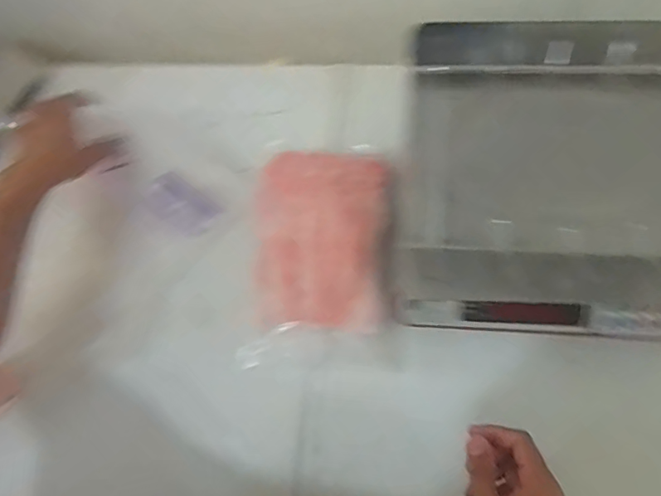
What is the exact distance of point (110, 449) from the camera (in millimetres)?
558

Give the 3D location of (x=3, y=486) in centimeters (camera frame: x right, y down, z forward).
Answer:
(-35.3, 25.9, 55.2)

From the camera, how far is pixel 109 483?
546 mm

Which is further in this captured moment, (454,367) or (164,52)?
(164,52)

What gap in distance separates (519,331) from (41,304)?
575mm

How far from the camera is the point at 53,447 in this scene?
0.565 meters

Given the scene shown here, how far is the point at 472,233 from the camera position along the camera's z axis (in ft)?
1.668

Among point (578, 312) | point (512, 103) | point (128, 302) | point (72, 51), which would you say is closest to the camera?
point (578, 312)

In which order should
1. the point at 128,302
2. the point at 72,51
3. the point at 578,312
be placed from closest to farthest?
the point at 578,312 → the point at 128,302 → the point at 72,51

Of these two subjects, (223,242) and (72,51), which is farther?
(72,51)

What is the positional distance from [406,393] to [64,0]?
79.7 cm

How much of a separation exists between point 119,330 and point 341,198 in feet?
1.009

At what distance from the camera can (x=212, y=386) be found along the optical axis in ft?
1.850

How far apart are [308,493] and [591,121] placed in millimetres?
522

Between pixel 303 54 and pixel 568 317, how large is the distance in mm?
711

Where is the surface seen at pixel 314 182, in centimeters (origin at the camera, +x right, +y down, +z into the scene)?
(-1.9, -8.3, 61.6)

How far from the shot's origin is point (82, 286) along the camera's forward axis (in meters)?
0.638

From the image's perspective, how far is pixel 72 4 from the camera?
0.803 meters

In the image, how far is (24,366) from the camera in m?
0.596

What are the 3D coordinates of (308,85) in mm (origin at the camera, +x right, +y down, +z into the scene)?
(-34, -257, 761)

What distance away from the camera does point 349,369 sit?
54.6 cm

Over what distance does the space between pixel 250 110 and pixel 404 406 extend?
1.607 feet
